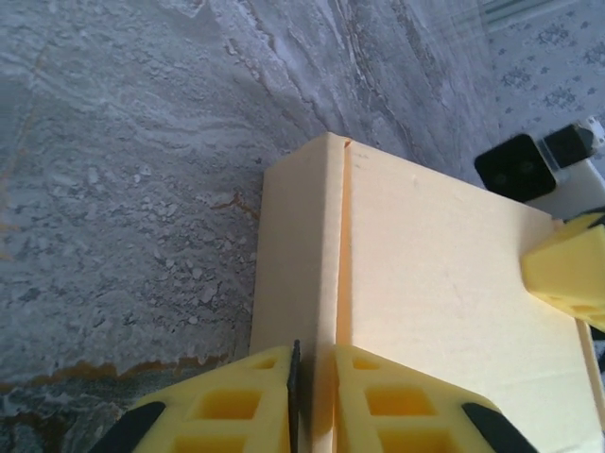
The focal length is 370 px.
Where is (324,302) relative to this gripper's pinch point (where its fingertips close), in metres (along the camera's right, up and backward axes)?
(0.003, 0.016, -0.002)

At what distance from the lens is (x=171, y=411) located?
60 millimetres

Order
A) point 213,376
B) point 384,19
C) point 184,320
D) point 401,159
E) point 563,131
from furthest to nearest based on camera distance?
point 384,19 → point 563,131 → point 401,159 → point 184,320 → point 213,376

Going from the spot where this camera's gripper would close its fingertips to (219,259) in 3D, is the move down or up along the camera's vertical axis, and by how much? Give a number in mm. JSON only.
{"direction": "up", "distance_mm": 25}

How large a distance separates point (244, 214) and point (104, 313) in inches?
2.12

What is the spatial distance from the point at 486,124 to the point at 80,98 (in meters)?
0.576

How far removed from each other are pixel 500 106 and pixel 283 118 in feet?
2.347

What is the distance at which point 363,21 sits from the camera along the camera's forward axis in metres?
0.221

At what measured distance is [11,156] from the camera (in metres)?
0.074

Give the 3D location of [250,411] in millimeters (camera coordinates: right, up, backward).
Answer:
(-11, -35, -70)

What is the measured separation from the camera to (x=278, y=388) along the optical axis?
0.068 metres

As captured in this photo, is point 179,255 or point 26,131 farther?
point 179,255

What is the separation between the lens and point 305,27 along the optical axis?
0.167 m

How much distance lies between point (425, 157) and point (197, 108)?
0.225 m

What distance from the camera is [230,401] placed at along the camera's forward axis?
0.071m

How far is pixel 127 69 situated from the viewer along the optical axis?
0.315 ft

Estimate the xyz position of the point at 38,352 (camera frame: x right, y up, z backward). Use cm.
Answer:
(-5.5, -2.6, -7.5)

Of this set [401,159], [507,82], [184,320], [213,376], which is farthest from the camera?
[507,82]

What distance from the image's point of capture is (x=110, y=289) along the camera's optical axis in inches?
3.47

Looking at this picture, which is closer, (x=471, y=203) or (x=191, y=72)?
(x=191, y=72)

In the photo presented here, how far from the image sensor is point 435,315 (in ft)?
0.399

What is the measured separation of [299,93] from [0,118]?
0.359ft

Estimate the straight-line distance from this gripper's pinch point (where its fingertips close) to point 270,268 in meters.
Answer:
0.037

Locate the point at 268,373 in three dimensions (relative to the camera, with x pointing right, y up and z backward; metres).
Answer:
(-0.008, -0.029, -0.074)

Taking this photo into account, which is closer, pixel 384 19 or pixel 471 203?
pixel 471 203

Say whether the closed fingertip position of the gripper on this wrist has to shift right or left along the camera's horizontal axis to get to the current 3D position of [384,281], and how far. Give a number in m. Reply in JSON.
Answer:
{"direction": "right", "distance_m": 0.022}

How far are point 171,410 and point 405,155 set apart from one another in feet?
0.761
